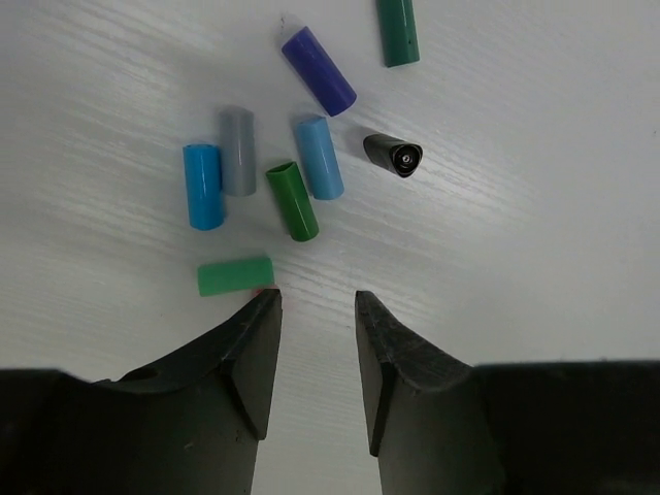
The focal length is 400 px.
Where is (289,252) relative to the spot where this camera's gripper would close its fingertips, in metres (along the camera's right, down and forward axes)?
(-0.013, -0.017, 0.022)

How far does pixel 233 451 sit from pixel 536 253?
175 millimetres

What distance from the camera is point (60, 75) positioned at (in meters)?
0.131

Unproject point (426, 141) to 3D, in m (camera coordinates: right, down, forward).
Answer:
(0.039, -0.046, 0.167)

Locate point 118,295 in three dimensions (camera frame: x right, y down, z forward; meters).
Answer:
(-0.086, 0.017, 0.161)

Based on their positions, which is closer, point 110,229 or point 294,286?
point 110,229

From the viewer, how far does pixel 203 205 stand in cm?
14.8

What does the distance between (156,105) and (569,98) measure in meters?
0.170

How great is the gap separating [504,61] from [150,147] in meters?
0.143

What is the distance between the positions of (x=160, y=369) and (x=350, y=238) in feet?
0.362

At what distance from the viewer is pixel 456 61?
15.8cm

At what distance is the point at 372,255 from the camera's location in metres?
0.181

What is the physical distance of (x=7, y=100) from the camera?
13.0 centimetres

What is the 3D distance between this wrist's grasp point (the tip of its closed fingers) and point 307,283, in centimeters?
3.0

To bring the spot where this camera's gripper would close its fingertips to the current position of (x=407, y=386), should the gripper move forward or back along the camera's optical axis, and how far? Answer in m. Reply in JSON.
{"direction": "back", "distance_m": 0.087}

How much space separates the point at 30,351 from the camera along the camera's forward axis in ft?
0.529

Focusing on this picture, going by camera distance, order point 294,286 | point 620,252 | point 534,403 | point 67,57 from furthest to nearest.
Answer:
point 620,252 > point 294,286 > point 67,57 > point 534,403

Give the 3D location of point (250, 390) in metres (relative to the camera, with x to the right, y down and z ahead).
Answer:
(-0.020, 0.033, 0.098)

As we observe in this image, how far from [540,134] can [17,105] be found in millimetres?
202

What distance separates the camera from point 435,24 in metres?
0.151

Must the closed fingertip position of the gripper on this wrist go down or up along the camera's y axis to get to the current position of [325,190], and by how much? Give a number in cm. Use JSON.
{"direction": "up", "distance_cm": 4.1}

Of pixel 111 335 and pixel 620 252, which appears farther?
pixel 620 252

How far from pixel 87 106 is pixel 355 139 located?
0.096m

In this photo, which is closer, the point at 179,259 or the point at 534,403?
the point at 534,403

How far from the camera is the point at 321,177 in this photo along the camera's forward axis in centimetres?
15.5

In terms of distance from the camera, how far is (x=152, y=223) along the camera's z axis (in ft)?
0.505

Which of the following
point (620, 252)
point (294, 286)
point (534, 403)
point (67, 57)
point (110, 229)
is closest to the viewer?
point (534, 403)
